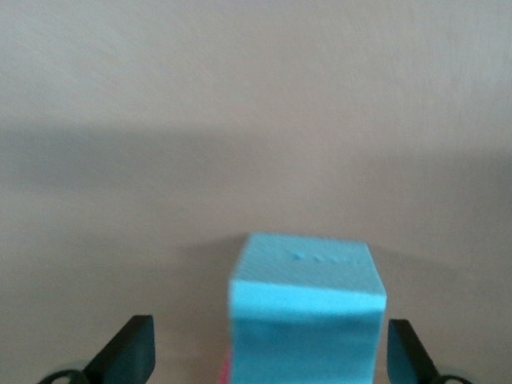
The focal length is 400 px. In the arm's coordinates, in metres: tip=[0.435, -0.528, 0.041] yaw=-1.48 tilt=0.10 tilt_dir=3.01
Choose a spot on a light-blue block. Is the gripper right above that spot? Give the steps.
Light-blue block: at (308, 298)
Spot straight below the gripper: (271, 339)
Error right in the picture ~ 0.015 m
Error up in the picture ~ 0.023 m
Picture right, in the arm's axes = (cos(yaw), sin(yaw)) = (cos(-1.48), sin(-1.48)) = (0.091, -0.996)
Picture up, in the arm's axes = (-sin(yaw), cos(yaw)) = (0.996, 0.091)
Move = error right * picture right + error up * picture up = 0.015 * (0.091, -0.996) + 0.023 * (0.996, 0.091) = (0.024, -0.013) m
New position = tip + move = (0.435, -0.528) + (0.024, -0.013) = (0.459, -0.541) m
Distance to move = sqrt(0.024**2 + (-0.013)**2) = 0.027 m
Lined up (within 0.02 m)? 0.027 >= 0.02, so no
